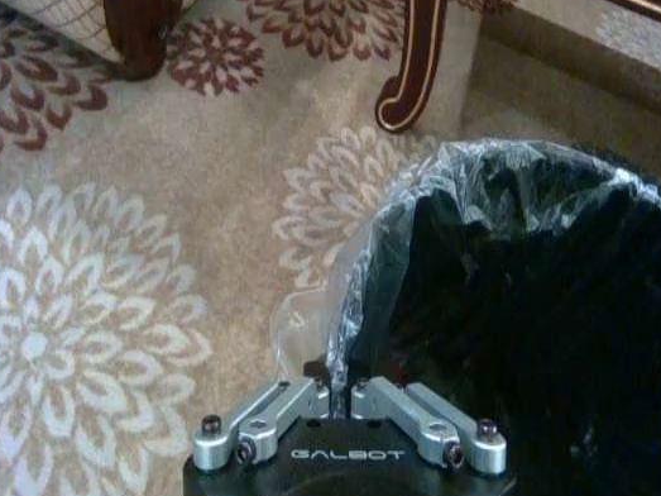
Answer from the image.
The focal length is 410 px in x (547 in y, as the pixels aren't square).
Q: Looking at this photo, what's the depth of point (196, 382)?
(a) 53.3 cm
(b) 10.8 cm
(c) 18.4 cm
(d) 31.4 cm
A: (a)
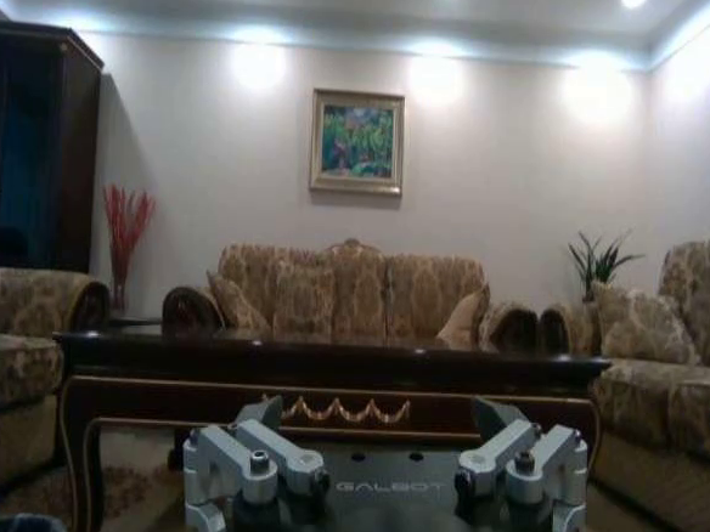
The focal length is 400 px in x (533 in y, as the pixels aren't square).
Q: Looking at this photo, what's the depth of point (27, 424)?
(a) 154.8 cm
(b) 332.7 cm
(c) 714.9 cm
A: (a)
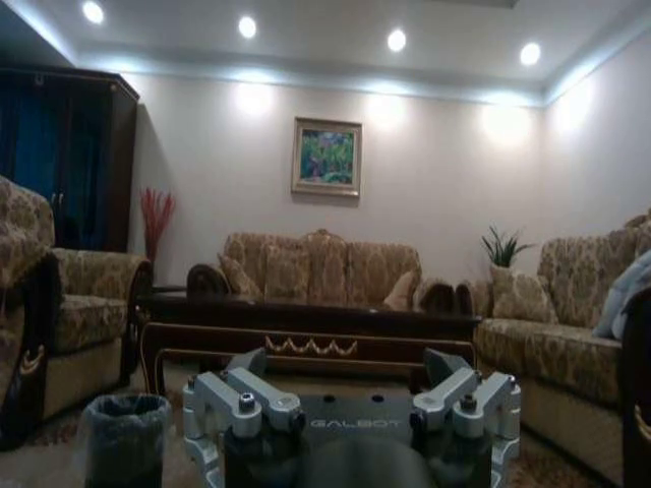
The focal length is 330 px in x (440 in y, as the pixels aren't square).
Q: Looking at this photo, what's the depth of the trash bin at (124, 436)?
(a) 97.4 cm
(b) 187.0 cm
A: (a)
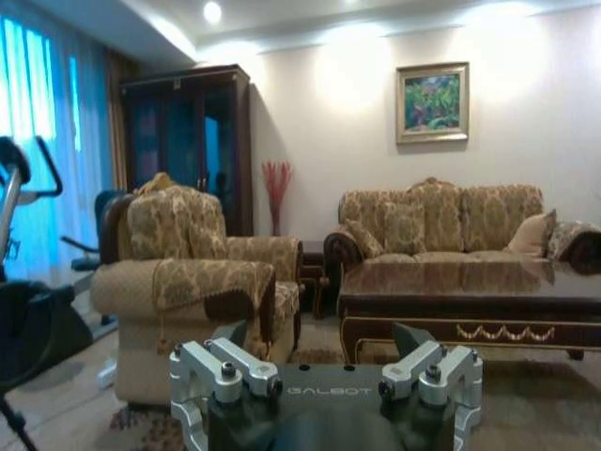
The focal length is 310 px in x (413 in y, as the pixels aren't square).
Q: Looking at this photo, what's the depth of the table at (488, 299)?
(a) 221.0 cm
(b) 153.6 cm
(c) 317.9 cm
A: (b)
